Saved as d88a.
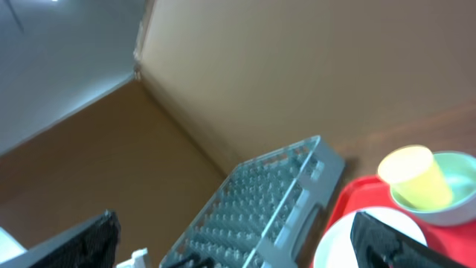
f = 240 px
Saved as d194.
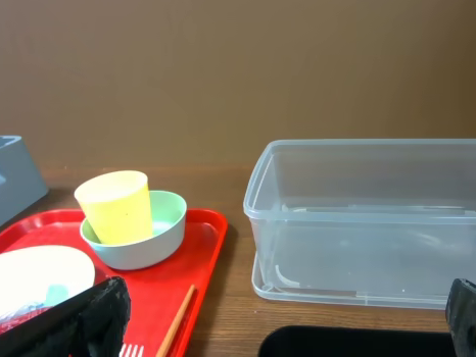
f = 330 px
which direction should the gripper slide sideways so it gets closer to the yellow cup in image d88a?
right
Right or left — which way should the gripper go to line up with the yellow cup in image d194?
left
